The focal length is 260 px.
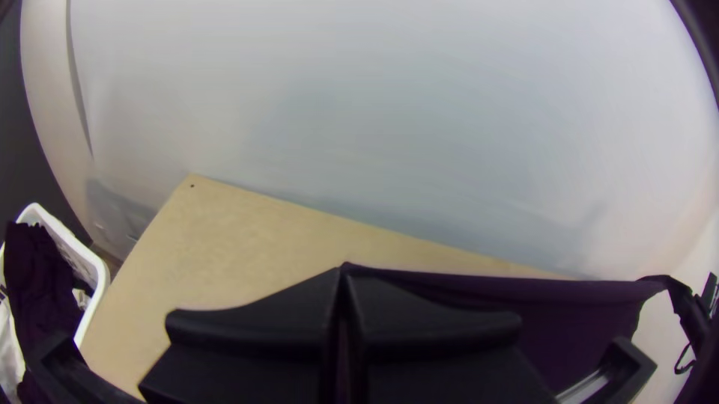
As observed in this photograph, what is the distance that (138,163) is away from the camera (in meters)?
0.415

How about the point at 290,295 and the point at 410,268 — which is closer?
the point at 290,295

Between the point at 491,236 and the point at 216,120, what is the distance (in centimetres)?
50.6

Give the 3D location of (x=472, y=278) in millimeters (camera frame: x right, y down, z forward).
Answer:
(213, 116, 368)

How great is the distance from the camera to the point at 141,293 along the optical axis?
0.804ft

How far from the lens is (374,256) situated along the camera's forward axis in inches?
14.50

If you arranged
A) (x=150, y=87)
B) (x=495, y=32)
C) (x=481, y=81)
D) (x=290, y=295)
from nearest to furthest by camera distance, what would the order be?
1. (x=290, y=295)
2. (x=495, y=32)
3. (x=481, y=81)
4. (x=150, y=87)

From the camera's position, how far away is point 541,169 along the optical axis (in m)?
0.314

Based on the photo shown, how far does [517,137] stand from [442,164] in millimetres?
123

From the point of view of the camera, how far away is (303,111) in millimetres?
317

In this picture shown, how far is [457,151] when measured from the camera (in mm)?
326

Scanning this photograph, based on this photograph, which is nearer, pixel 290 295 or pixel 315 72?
pixel 290 295

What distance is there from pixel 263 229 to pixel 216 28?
0.948 ft

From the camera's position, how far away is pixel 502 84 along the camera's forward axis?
0.248 metres

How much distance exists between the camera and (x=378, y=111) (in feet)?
1.001

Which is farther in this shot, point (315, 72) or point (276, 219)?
point (276, 219)

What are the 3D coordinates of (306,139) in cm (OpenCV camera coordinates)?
(-4.8, -9.3, 34.5)

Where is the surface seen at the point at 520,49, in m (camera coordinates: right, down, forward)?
(0.214, -0.189, 0.209)

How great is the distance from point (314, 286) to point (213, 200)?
0.362 m

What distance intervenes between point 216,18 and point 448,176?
1.268 feet

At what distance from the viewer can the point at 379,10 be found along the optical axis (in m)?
0.218

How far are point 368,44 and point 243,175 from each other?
277 mm

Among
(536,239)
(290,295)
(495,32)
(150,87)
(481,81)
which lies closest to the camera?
(290,295)
